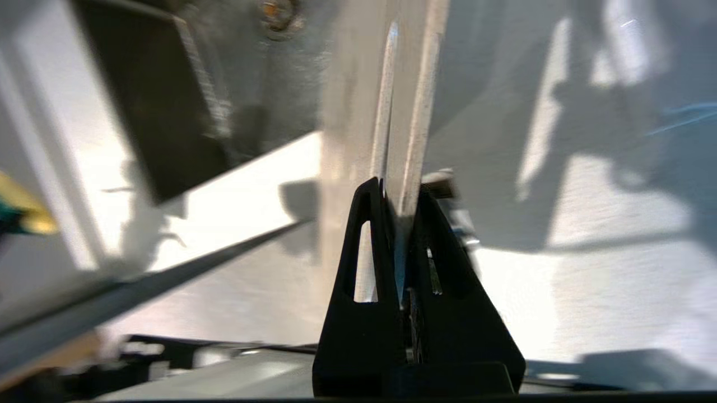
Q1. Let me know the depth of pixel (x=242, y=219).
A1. 52 cm

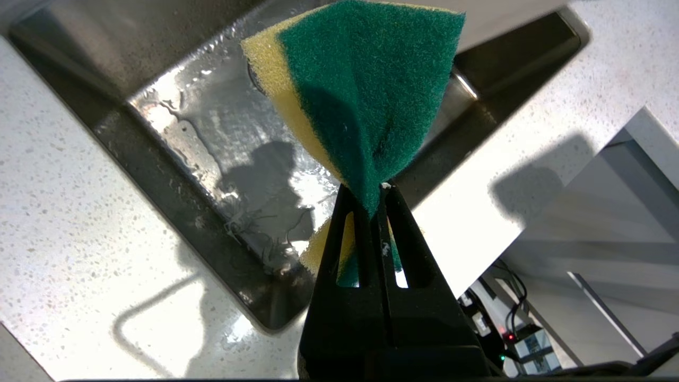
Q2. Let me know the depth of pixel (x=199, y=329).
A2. 32 cm

